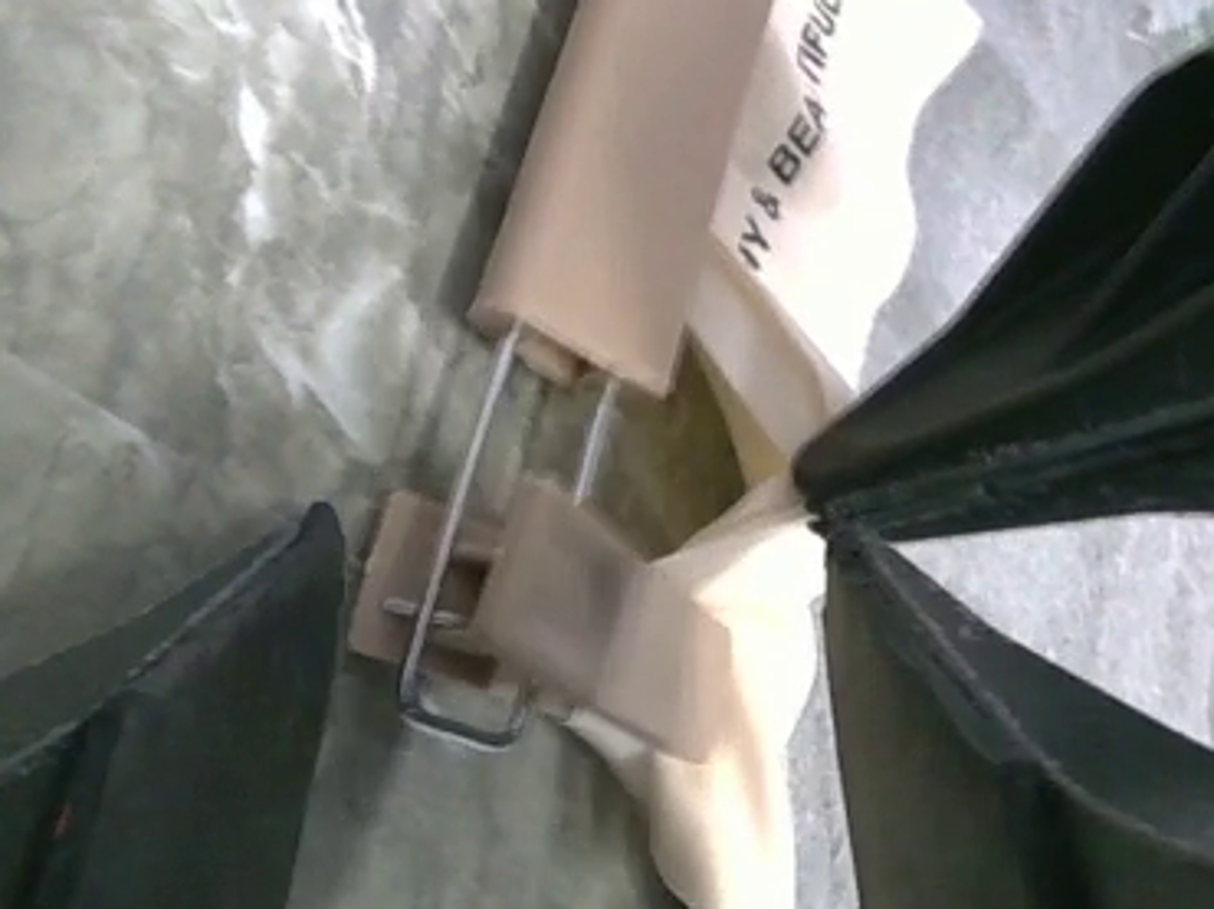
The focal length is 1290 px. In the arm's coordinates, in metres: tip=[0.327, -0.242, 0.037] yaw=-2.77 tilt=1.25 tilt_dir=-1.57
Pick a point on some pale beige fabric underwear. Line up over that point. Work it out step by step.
Pale beige fabric underwear: pixel (884, 96)
Going straight down, the gripper lands at: (548, 553)
Gap right in the picture ~ 0.114 m
Gap up in the picture ~ 0.106 m
Picture right, in the arm's axes = (cos(yaw), sin(yaw)) = (cos(-2.77), sin(-2.77)) = (-0.932, -0.363)
Picture up, in the arm's axes = (-sin(yaw), cos(yaw)) = (0.363, -0.932)
Move = gap right * picture right + gap up * picture up = 0.114 * (-0.932, -0.363) + 0.106 * (0.363, -0.932) = (-0.068, -0.140) m
New position = tip + move = (0.327, -0.242) + (-0.068, -0.140) = (0.259, -0.382) m
Length of the move = sqrt((-0.068)**2 + (-0.140)**2) = 0.156 m
Lined up to begin with (within 0.02 m)? 0.156 >= 0.02, so no
